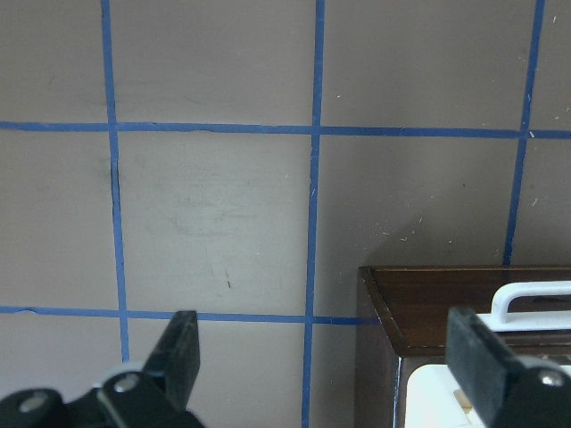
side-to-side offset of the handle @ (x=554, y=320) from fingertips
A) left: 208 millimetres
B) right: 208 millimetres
B

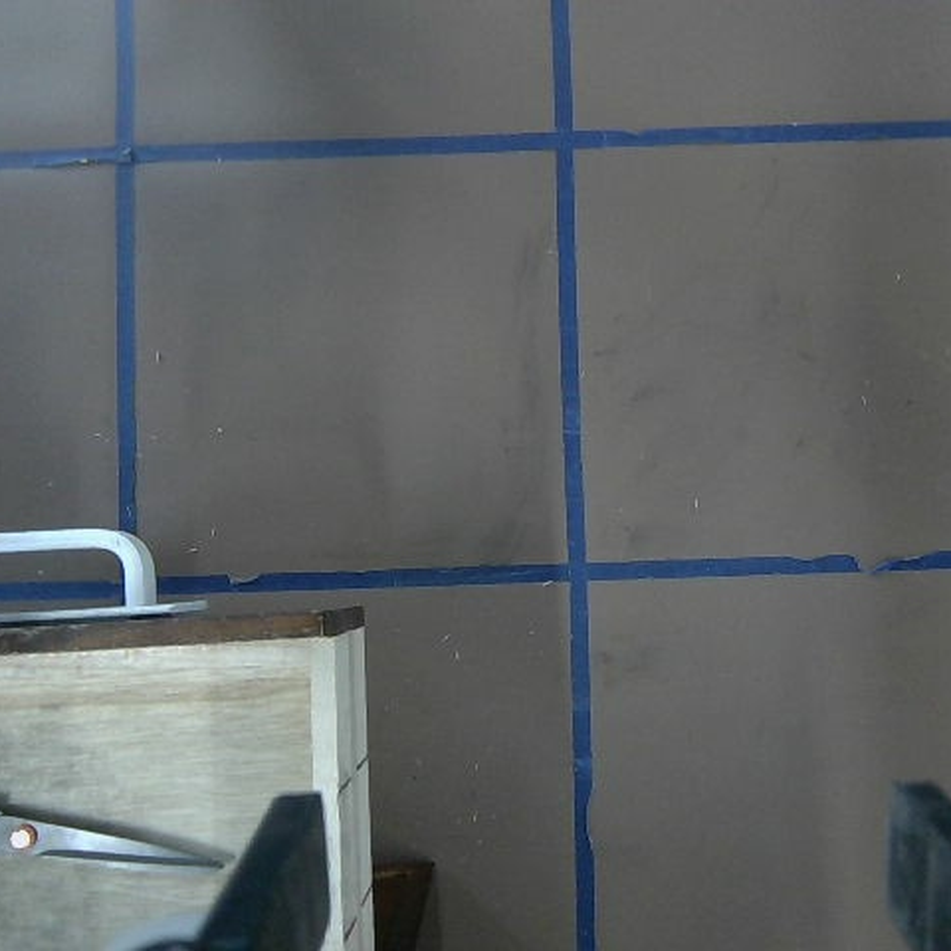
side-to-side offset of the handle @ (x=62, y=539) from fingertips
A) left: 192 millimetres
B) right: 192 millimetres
A

